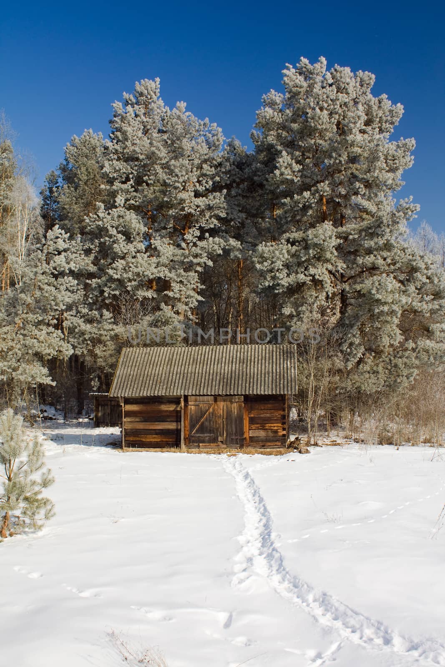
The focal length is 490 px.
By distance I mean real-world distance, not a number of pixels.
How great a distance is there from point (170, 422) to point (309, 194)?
13515mm

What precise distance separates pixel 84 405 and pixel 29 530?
26922 millimetres

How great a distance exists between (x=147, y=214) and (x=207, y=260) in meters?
5.47

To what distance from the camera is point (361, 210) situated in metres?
26.0

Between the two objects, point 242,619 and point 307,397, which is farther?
point 307,397

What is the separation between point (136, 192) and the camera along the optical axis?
30.9m

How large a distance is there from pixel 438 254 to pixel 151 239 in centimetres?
3247

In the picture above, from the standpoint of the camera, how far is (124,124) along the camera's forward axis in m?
31.4

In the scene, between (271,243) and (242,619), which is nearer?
(242,619)

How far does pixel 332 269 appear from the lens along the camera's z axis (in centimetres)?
2509

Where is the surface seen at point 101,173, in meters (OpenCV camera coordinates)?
(-7.91, -10.46, 32.00)

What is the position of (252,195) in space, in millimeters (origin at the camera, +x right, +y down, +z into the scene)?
(1814, -8445, 29984)

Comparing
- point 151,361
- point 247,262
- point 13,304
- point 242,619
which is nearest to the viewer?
point 242,619

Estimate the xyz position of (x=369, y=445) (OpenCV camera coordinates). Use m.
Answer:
(6.40, 4.89, 21.28)

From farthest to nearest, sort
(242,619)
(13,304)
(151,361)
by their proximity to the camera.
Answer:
(13,304) > (151,361) > (242,619)

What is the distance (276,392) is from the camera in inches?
751

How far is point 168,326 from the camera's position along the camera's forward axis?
27.0 metres

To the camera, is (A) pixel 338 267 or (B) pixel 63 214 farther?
(B) pixel 63 214

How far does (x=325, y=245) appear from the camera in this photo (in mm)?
23672

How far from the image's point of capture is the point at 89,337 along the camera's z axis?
93.4 feet

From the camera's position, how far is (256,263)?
2458 cm

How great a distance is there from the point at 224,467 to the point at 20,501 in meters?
8.79

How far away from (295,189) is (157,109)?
1364 cm
